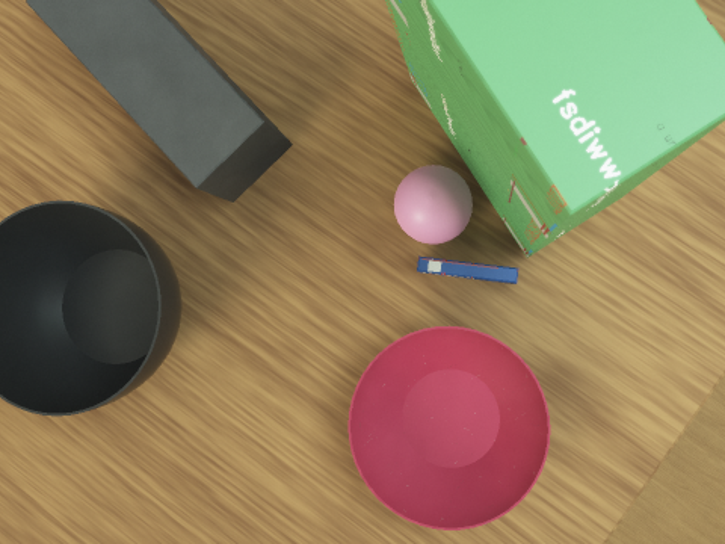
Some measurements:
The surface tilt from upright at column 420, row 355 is 45 deg.
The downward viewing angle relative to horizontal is 79 deg.
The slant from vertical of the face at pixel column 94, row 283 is 90 deg.
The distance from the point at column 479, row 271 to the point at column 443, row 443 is 3.7 inches.
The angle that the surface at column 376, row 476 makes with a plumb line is 35 deg.
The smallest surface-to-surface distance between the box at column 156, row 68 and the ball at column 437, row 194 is 2.6 inches.
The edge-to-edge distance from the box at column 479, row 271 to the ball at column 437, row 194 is 0.3 inches.
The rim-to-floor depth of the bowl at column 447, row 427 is 1.0 inches.
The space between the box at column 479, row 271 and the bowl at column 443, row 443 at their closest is 1.0 inches.
